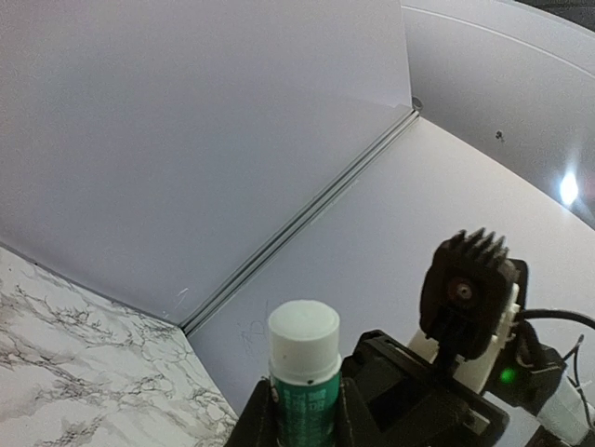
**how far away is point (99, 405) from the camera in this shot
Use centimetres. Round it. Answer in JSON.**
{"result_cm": 31}

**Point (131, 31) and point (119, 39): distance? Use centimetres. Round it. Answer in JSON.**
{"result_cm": 2}

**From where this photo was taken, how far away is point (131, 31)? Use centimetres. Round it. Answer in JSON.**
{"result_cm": 34}

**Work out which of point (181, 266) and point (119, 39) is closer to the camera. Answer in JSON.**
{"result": "point (119, 39)"}

